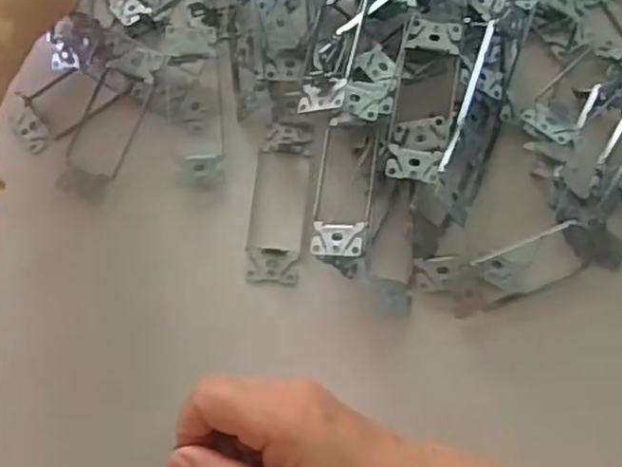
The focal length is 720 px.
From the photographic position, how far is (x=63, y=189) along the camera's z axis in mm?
472

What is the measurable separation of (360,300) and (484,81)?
16.2cm

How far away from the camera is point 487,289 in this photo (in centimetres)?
45.0

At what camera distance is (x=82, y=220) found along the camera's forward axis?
0.47 metres

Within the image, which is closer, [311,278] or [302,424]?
[302,424]

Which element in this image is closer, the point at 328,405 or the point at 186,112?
the point at 328,405

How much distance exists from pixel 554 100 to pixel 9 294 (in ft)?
1.23

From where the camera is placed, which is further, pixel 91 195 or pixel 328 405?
pixel 91 195

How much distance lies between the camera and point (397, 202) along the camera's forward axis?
0.47m

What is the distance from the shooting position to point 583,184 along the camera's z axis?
1.487 ft

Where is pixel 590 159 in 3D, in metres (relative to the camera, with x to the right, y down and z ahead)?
(0.178, -0.048, 0.451)

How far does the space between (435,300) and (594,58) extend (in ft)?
0.67

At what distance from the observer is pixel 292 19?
47.5 centimetres

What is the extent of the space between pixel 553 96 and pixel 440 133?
91 mm

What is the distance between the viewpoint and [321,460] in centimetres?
37.0

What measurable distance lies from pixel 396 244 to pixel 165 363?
16.5cm

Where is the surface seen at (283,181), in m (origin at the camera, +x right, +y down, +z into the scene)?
(-0.017, -0.035, 0.475)

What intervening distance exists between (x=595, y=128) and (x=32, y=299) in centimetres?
37.6

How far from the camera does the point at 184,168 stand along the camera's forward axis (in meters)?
0.47

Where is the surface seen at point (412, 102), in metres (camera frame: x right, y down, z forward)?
(0.070, -0.090, 0.482)

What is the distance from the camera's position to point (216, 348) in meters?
0.46
